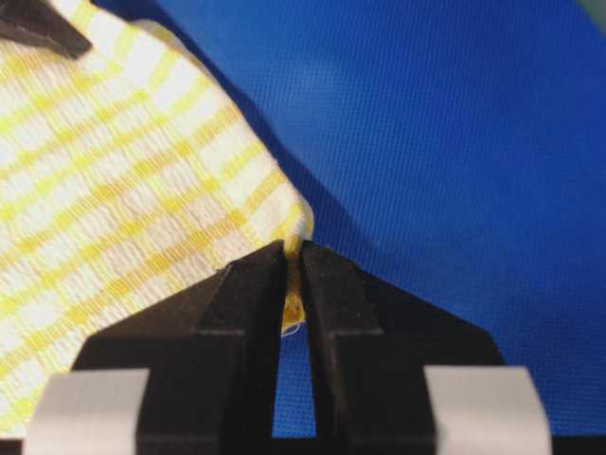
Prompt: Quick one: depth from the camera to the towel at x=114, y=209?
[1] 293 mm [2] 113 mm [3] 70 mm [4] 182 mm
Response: 4

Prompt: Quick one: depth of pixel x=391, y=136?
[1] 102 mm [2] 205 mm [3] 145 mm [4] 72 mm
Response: 2

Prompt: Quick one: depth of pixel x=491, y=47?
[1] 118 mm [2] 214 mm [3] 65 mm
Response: 2

